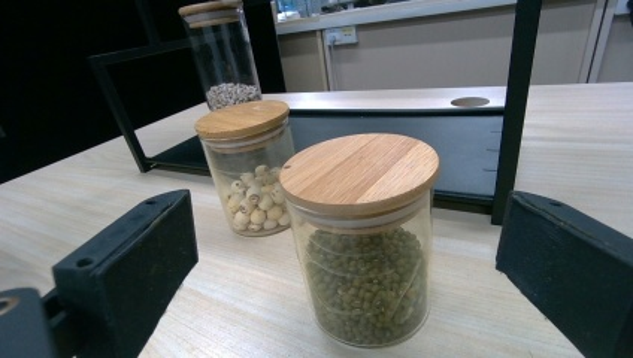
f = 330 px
[request] Which sits further from the lens, the point at (100, 161) or the point at (572, 197)? Answer in JSON.
[reply] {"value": "point at (100, 161)"}
[request] Work out how far the point at (396, 111) is from the camera's viewpoint. Measure in millimetres. Answer in JSON.
[reply] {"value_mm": 439}
[request] Quick one: depth of the point at (468, 230), in millimetres? Answer in JSON.
[reply] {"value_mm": 223}
